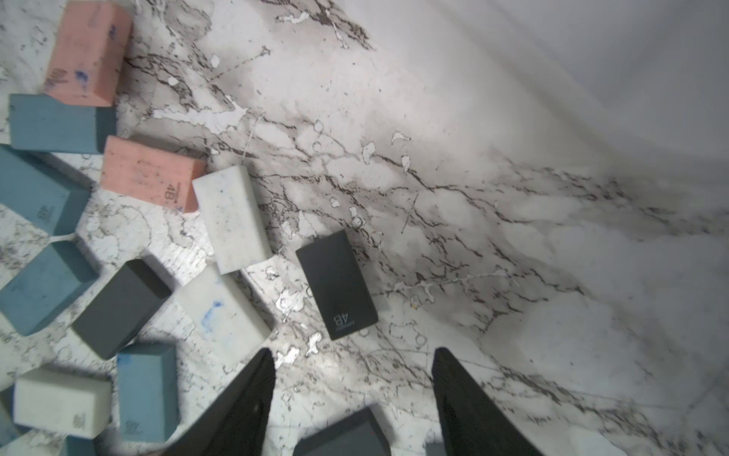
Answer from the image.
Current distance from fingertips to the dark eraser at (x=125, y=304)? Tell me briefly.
Something like 0.119 m.

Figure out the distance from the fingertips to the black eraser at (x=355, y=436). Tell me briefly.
My estimate: 0.055 m.

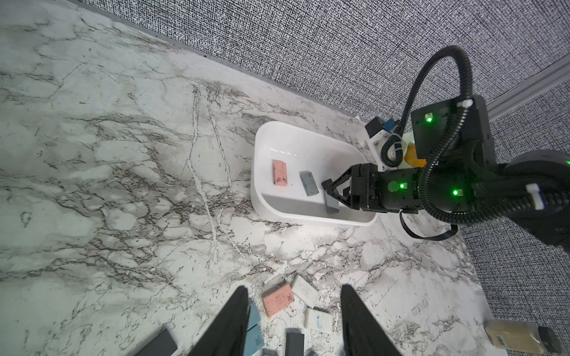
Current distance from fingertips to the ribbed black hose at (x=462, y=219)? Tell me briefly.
Something like 0.187 m.

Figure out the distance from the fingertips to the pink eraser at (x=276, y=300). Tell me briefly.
My estimate: 0.214 m.

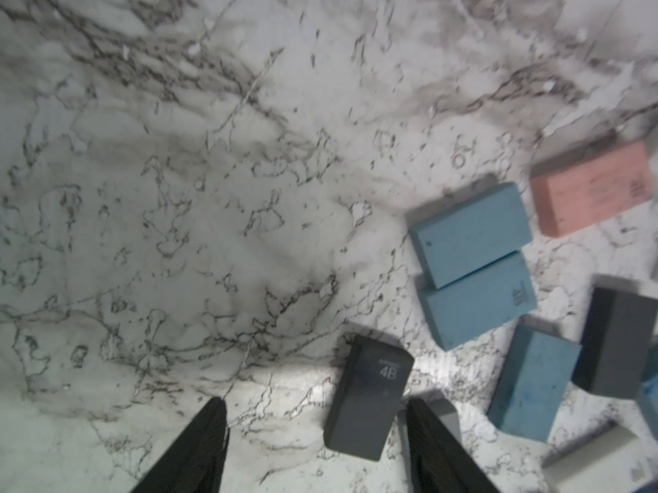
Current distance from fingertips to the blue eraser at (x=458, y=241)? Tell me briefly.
Something like 0.081 m.

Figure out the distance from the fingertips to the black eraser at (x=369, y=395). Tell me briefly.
My estimate: 0.037 m.

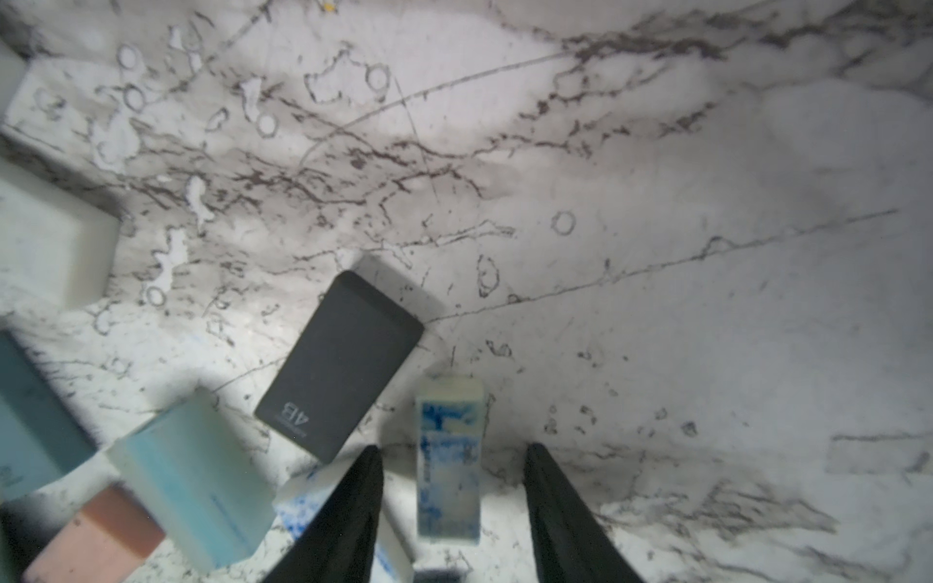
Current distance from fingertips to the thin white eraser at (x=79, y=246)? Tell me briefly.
Something like 0.110 m.

